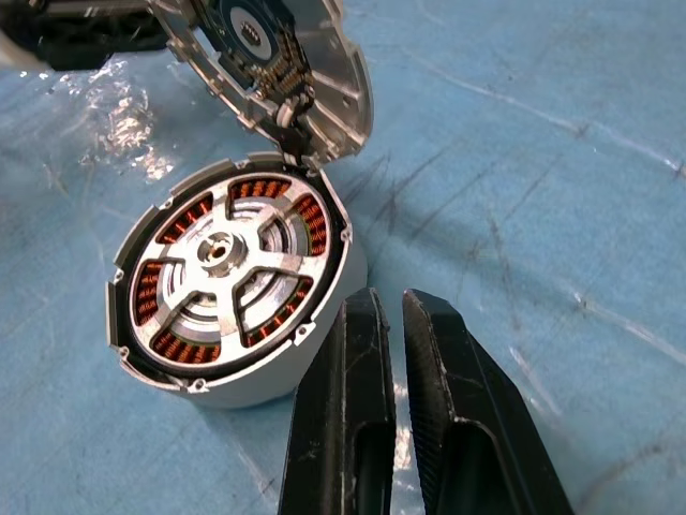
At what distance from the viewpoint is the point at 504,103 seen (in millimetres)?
188

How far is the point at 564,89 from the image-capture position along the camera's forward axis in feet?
0.595

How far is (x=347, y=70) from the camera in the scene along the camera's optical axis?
0.108 metres

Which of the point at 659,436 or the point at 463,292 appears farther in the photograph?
the point at 463,292

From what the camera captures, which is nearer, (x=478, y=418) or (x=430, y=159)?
(x=478, y=418)

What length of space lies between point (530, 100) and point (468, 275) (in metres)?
0.091

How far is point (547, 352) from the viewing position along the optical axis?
0.415 ft

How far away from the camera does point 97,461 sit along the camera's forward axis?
154 millimetres

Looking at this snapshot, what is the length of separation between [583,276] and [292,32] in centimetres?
11.5

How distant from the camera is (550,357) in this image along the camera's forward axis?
0.126 m

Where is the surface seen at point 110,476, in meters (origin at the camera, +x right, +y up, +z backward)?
(-0.080, -0.077, -0.149)

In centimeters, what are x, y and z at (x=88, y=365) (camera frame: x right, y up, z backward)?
(-10.7, -4.6, -18.1)

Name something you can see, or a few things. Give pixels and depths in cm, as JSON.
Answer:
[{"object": "silvery spoked rotor", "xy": [223, 259], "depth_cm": 14.2}]

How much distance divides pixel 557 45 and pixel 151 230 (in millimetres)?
202

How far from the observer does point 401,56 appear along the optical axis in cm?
23.3

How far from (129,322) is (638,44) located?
0.238m

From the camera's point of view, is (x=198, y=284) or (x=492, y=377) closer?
(x=492, y=377)

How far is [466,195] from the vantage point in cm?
16.8
